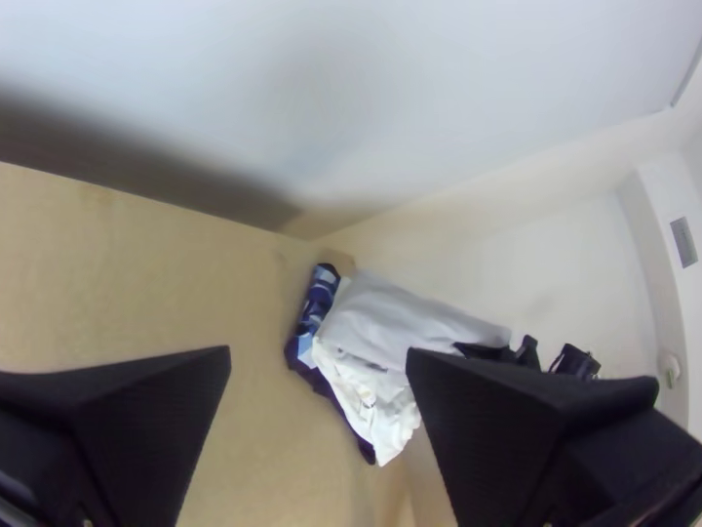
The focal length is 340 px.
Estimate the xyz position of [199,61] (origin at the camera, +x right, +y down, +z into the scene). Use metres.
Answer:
(-0.194, -0.272, 0.357)

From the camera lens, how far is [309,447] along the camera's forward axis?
1.438 ft

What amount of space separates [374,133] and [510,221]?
122.5cm

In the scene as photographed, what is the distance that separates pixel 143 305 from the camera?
0.935ft

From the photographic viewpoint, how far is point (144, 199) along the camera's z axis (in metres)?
0.321

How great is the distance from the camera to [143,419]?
0.056 metres

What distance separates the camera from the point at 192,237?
1.232 feet

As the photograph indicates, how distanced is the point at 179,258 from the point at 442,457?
1.147ft

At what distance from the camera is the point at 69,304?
211mm

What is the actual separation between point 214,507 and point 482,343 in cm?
39.2

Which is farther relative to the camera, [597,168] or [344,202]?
[597,168]

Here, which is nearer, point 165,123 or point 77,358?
point 77,358

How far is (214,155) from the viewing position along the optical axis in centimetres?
57.1

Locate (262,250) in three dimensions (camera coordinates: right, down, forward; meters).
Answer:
(-0.133, -0.020, 0.498)

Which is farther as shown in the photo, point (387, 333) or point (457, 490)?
point (387, 333)

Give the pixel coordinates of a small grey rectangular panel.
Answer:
[683, 242]

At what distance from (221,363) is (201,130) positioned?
51.2cm

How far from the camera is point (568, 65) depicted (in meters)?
0.499
